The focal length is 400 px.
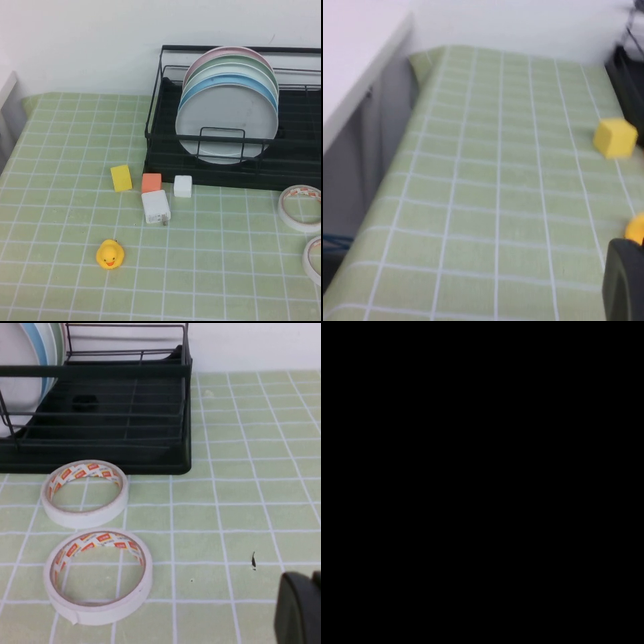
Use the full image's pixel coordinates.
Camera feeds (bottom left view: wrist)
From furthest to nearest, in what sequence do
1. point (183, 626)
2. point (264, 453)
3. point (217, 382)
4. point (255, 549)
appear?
point (217, 382)
point (264, 453)
point (255, 549)
point (183, 626)

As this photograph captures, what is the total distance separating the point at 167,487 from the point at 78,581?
0.508ft

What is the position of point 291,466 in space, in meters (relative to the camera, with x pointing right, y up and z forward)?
(0.156, 0.020, 0.494)

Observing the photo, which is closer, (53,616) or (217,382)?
(53,616)

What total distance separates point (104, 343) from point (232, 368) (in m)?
0.222

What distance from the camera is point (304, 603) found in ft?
0.317

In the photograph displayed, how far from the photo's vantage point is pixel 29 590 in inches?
13.99

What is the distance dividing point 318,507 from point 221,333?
1.178ft

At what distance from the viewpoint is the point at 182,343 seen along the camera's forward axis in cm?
69.0

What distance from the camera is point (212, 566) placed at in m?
0.378

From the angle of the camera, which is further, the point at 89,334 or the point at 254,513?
the point at 89,334

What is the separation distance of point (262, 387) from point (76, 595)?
45.6cm

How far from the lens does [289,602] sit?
0.106m

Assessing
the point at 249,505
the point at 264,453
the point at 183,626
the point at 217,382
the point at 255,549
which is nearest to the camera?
the point at 183,626

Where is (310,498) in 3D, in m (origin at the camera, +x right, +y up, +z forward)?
(0.163, -0.017, 0.450)

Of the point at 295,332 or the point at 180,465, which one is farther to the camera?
the point at 295,332

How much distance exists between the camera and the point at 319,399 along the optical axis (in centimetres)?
61.8

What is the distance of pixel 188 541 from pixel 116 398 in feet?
0.881

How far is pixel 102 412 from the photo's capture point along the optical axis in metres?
0.552

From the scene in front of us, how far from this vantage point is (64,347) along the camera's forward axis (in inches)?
21.63

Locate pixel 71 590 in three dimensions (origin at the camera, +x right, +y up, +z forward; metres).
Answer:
(-0.078, -0.094, 0.354)

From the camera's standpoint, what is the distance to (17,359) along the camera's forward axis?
0.498m

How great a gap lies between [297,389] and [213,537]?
34.9 cm
